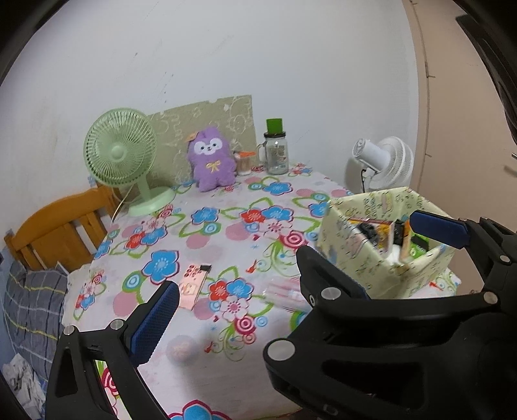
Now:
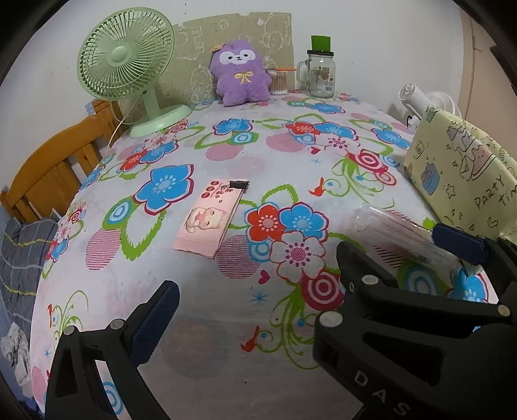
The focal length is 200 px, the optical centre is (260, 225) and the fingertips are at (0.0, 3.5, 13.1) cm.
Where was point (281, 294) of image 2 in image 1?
[224, 326]
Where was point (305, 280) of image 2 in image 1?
[236, 320]
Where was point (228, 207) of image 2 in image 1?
[198, 282]
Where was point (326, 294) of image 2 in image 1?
[246, 327]
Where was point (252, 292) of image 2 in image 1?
[210, 326]
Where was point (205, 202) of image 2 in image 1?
[186, 279]
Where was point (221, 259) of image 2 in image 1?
[195, 310]
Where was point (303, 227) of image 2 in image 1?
[239, 292]
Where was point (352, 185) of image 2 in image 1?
[273, 264]
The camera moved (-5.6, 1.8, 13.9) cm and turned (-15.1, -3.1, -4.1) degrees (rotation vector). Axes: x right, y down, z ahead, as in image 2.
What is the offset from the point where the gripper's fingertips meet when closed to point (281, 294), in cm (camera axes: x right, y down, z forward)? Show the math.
Match in image 1: (224, 326)
Lens distortion: too large to triangulate
Depth: about 12.4 cm
Right of the camera: about 1.4 cm
Down from the camera: about 4.4 cm
Offset = (right, down, depth) - fingertips = (1.4, 4.4, 12.4) - (0.0, 3.5, 13.1) = (1.4, 0.9, -0.7) cm
Would closing now pinch that exact spot? yes
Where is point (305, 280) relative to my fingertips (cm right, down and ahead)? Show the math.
Match in image 1: (236, 320)
Lens distortion: too large to triangulate
Depth: about 12.9 cm
Right of the camera: about 3.0 cm
Down from the camera: about 3.7 cm
Offset = (right, down, depth) - fingertips = (3.0, 3.7, 12.9) - (0.0, 3.5, 13.1) = (3.0, 0.2, -0.2) cm
Would closing now pinch that exact spot? maybe
